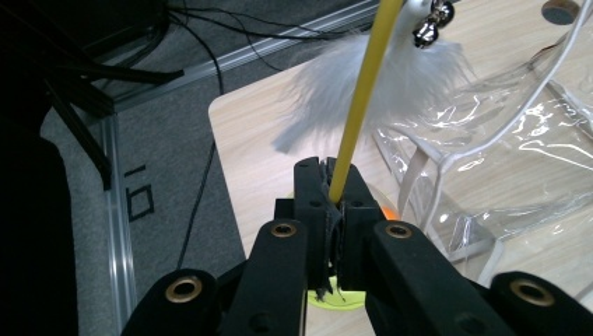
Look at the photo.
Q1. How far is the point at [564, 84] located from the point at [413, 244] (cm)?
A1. 48.8 cm

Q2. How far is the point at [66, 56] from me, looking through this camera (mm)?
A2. 1147 mm

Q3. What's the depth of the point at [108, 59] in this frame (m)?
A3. 1.443 m

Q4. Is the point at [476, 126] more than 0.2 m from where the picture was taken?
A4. yes

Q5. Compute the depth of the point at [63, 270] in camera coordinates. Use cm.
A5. 105.8 cm

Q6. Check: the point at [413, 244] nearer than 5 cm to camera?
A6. no

